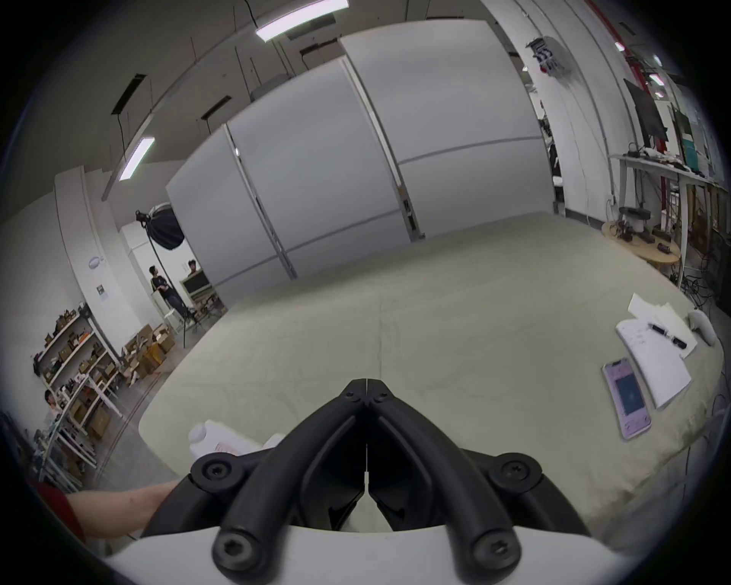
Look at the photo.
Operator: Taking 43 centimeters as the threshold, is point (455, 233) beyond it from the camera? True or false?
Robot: true
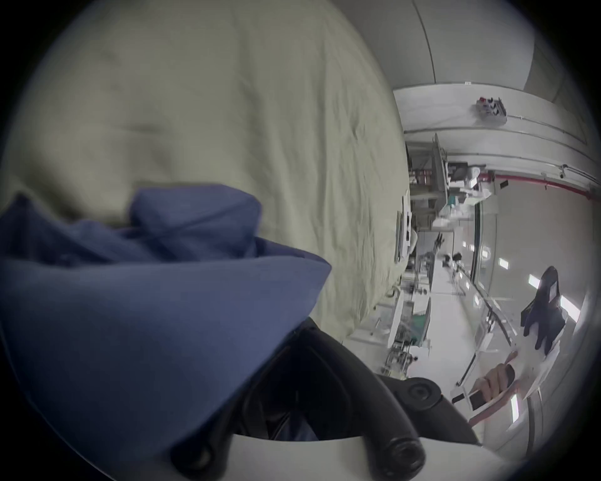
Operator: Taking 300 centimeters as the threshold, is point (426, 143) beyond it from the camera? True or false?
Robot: false
